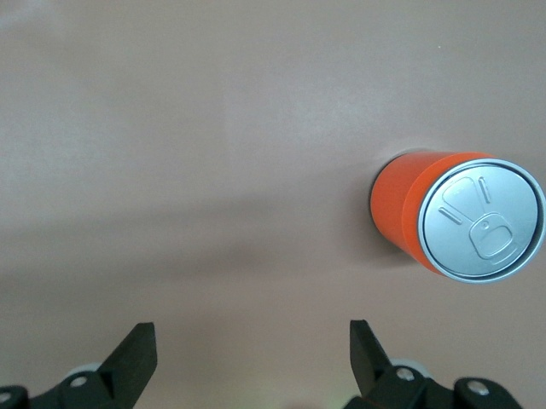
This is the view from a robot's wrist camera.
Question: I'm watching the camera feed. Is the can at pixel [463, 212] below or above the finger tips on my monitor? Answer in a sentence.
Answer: In the picture, the can at pixel [463, 212] is above the finger tips.

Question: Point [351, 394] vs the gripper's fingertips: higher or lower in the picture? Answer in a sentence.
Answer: In the picture, point [351, 394] appears lower than the gripper's fingertips.

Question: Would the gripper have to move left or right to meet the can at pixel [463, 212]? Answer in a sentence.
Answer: To bring the tool in line with the can at pixel [463, 212], nudge it right.

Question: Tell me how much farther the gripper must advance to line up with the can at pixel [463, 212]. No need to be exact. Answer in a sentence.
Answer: The fingertips would draw even with the can at pixel [463, 212] after a forward move of 26 centimetres.

